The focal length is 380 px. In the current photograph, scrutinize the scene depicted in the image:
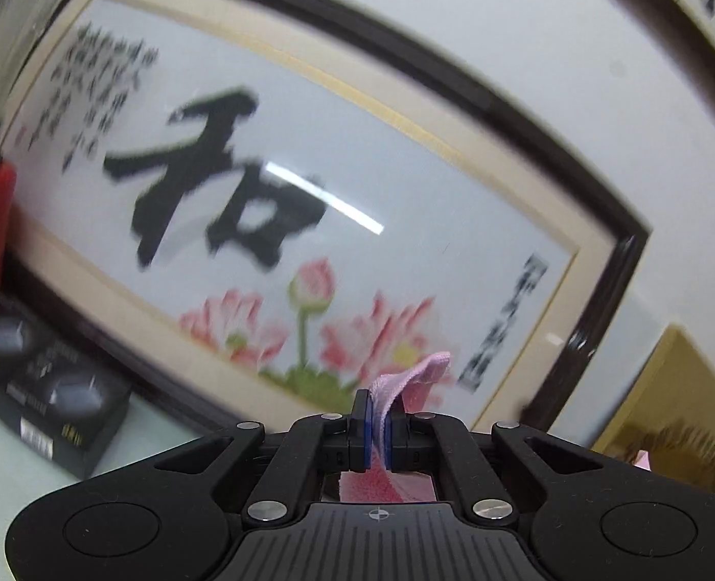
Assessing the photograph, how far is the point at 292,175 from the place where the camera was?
33.8 cm

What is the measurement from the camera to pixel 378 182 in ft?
1.130

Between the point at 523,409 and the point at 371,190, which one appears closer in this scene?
the point at 371,190

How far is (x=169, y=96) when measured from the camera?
31.7 centimetres

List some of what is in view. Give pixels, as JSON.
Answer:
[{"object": "pink towel", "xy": [413, 378]}]

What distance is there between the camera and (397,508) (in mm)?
60

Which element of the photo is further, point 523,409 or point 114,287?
point 523,409

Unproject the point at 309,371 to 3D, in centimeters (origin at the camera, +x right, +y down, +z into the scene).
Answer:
(-4.6, 7.7, 35.7)

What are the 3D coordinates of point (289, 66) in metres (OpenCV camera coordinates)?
(-0.069, -0.219, 0.323)

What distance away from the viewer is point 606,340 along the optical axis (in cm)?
41.0

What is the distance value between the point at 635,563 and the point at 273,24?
440 millimetres

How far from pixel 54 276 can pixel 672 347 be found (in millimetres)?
777

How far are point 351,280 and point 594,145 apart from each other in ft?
1.040

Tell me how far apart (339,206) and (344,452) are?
27.7 centimetres

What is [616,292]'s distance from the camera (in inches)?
14.49

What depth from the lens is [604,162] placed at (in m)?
0.357

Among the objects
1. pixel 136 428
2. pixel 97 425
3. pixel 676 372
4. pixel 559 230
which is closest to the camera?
pixel 97 425

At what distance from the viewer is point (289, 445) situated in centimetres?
8.6
